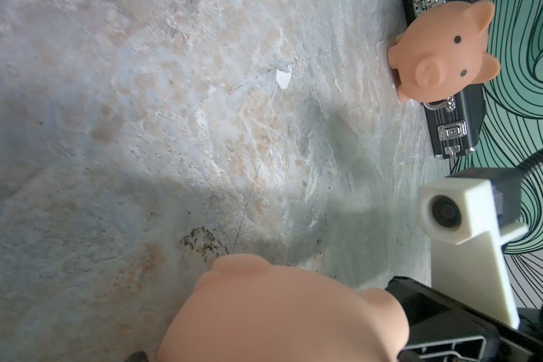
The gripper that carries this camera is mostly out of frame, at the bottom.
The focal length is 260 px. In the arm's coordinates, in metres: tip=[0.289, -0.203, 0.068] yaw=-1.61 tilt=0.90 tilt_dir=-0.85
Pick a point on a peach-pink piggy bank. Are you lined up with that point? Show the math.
Peach-pink piggy bank: at (440, 57)
Spot straight below the gripper: (269, 361)
Error right in the image: about 0.282 m
Error up in the image: about 0.248 m
Image right, in the arm's axes = (cos(yaw), sin(yaw)) = (cos(-1.61), sin(-1.61)) = (-0.039, -0.999)
Image up, in the arm's axes = (-sin(yaw), cos(yaw)) = (0.999, -0.039)
Move = error right * image right + error up * image up = 0.282 * (-0.039, -0.999) + 0.248 * (0.999, -0.039) = (0.237, -0.291) m
New position = tip + move = (0.289, -0.203) + (0.237, -0.291) = (0.526, -0.494) m
Distance to move = sqrt(0.237^2 + (-0.291)^2) = 0.375 m
Lined up (within 0.02 m)? 0.375 >= 0.02, so no
